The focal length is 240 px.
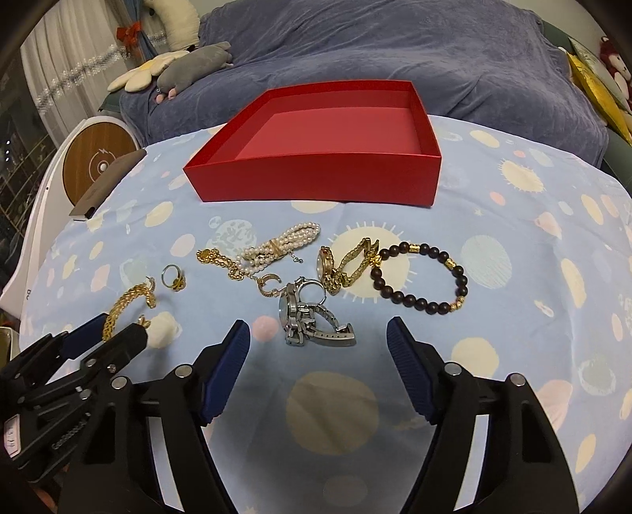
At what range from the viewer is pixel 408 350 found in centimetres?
8.8

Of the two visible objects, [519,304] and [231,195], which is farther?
[231,195]

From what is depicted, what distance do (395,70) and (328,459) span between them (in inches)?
33.43

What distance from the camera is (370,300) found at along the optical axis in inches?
6.03

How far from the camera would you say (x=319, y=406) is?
0.118 metres

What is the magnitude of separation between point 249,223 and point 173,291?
0.091 metres

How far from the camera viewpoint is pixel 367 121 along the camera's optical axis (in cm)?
29.7

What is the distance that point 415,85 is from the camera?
0.555m

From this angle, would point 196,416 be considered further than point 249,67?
No

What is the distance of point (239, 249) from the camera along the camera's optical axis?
196 millimetres

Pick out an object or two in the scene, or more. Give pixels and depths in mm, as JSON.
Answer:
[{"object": "silver watch", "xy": [308, 320], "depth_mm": 143}, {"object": "gold watch", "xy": [344, 267], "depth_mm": 172}, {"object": "red box", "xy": [316, 178], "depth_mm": 191}]

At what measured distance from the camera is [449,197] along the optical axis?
7.62 inches

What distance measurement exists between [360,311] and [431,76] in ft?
2.503

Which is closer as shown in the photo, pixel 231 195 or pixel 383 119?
pixel 231 195

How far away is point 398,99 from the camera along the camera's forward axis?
0.303 meters

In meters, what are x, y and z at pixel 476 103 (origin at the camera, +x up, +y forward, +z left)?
(0.473, 0.518, -0.494)

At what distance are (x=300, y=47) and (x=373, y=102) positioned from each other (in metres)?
0.881

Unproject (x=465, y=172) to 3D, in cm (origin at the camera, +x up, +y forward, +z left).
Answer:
(8.9, 21.2, -15.8)
